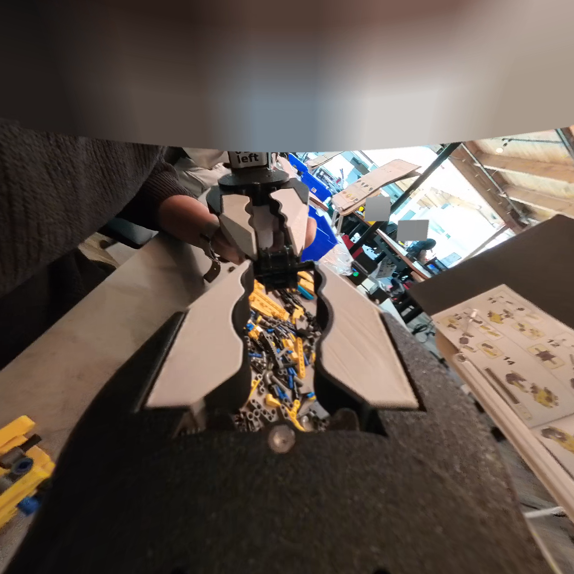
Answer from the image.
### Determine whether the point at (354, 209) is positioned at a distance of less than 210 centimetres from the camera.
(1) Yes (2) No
(1)

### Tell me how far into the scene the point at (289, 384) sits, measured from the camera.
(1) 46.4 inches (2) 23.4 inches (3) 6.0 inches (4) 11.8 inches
(4)

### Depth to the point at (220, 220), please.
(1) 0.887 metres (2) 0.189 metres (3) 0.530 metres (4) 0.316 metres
(2)

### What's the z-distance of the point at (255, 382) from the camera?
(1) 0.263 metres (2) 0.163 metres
(1)

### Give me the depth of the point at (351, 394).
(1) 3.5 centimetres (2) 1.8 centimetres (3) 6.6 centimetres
(3)

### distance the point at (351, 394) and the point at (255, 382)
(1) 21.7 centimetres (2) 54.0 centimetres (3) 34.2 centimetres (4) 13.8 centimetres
(1)

